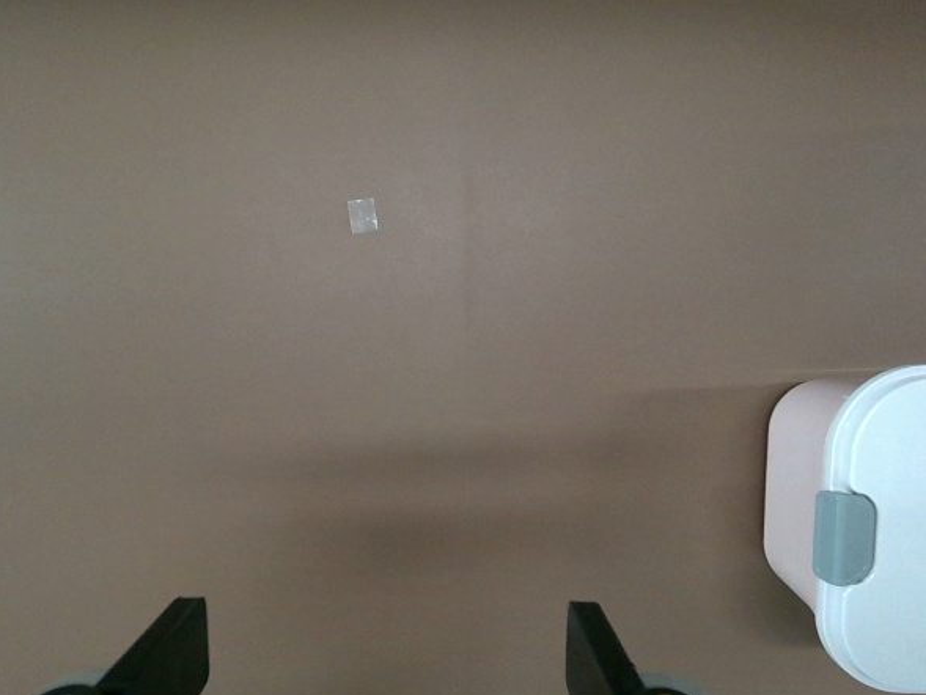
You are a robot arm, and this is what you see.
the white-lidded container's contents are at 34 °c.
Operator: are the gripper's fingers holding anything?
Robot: no, there's nothing between the fingers.
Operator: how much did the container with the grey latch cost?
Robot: i can't tell its price from the photo.
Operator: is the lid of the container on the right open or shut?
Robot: it's shut
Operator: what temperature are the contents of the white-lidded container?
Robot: 34 °c
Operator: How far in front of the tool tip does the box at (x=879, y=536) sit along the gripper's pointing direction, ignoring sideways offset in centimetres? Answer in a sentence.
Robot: Depth-wise, along the approach, the box at (x=879, y=536) lies in front of the fingers by 24.9cm.
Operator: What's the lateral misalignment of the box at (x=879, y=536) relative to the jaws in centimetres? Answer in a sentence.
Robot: Centering the tool tip on the box at (x=879, y=536) calls for a sideways translation of 32.2cm right.
